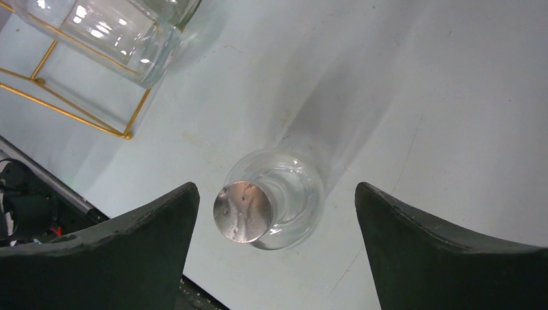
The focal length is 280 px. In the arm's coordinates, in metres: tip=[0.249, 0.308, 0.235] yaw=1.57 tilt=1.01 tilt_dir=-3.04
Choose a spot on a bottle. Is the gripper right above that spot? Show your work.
Bottle: at (271, 199)
Where the gripper would land: (275, 188)
Gap right in the image: about -0.002 m
Gap up in the image: about -0.005 m
Image right, in the arm's axes = (cos(yaw), sin(yaw)) = (cos(1.57), sin(1.57)) = (0.001, 1.000)
Image up, in the arm's axes = (-sin(yaw), cos(yaw)) = (-1.000, 0.001)
Move = gap right * image right + gap up * image up = -0.002 * (0.001, 1.000) + (-0.005) * (-1.000, 0.001) = (0.005, -0.002) m
Target = tip + move = (0.249, 0.308) + (0.005, -0.002) = (0.254, 0.306) m
Distance to move = sqrt(0.005^2 + (-0.002)^2) = 0.005 m
Lined up (within 0.02 m)? 0.005 < 0.02, so yes
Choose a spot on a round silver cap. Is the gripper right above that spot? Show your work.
Round silver cap: at (242, 208)
Where the gripper would land: (275, 188)
Gap right in the image: about -0.017 m
Gap up in the image: about -0.010 m
Image right, in the arm's axes = (cos(yaw), sin(yaw)) = (cos(1.57), sin(1.57)) = (0.001, 1.000)
Image up, in the arm's axes = (-sin(yaw), cos(yaw)) = (-1.000, 0.001)
Move = gap right * image right + gap up * image up = -0.017 * (0.001, 1.000) + (-0.010) * (-1.000, 0.001) = (0.010, -0.017) m
Target = tip + move = (0.249, 0.308) + (0.010, -0.017) = (0.259, 0.291) m
Distance to move = sqrt(0.010^2 + (-0.017)^2) = 0.01972 m
Lined up (within 0.02 m)? 0.01972 < 0.02, so yes
